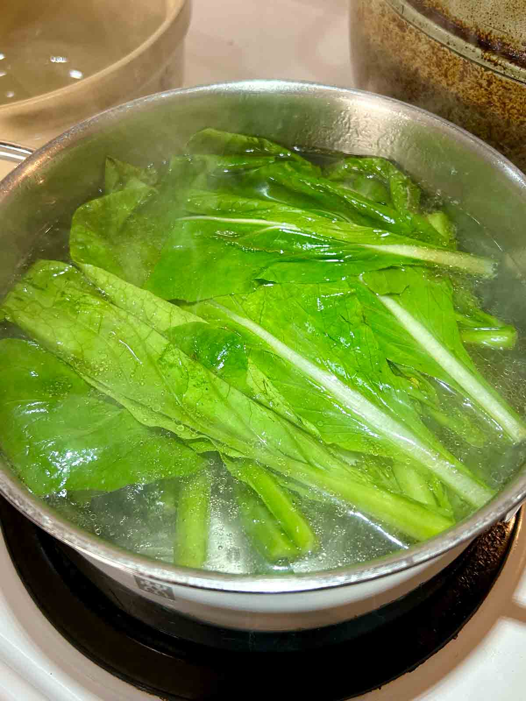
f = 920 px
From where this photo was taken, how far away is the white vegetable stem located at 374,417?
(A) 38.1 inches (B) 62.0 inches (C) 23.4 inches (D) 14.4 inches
D

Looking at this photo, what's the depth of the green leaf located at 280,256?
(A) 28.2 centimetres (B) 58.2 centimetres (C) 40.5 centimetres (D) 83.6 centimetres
C

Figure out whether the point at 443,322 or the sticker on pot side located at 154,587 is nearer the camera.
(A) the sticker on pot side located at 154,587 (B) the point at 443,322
A

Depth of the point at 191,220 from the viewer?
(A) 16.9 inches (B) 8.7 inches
A

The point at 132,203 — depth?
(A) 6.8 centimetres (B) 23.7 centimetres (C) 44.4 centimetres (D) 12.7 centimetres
C

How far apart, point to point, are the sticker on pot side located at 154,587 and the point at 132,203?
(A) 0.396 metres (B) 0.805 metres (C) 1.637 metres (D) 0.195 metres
D

